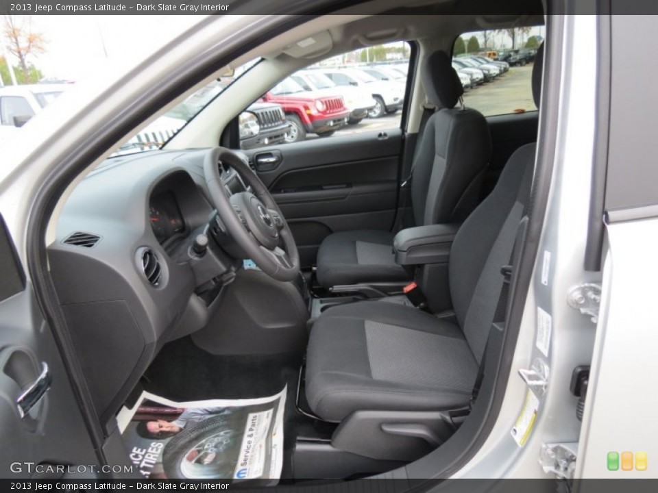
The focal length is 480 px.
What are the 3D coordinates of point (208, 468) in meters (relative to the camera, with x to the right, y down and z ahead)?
(-0.35, 0.64, 1.38)

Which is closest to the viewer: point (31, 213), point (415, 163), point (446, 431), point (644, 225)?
point (644, 225)

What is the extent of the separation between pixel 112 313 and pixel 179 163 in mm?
792

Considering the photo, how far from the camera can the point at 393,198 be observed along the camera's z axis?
2.87 m

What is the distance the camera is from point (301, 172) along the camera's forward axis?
282 centimetres

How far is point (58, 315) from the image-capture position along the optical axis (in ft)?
3.02

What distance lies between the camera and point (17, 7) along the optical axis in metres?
1.33

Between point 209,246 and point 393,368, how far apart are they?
0.65 m

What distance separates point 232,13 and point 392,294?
157 cm

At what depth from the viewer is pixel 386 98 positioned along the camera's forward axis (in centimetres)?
296

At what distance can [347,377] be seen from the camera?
1.27 meters

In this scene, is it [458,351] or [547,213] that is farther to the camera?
[458,351]

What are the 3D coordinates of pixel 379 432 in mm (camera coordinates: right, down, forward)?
(126, 465, 1192)

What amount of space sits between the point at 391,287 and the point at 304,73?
1.25m

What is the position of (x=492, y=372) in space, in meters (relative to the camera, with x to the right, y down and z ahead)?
(0.33, 0.26, 0.97)

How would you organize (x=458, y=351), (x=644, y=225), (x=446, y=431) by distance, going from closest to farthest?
1. (x=644, y=225)
2. (x=446, y=431)
3. (x=458, y=351)

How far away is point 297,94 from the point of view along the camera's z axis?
279 cm

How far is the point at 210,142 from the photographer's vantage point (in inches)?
96.7

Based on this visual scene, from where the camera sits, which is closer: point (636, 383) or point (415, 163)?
point (636, 383)

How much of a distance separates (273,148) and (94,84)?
1.99 meters

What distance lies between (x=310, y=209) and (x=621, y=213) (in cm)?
216

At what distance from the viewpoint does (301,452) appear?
4.09 ft

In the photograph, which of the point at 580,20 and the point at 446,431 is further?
the point at 446,431
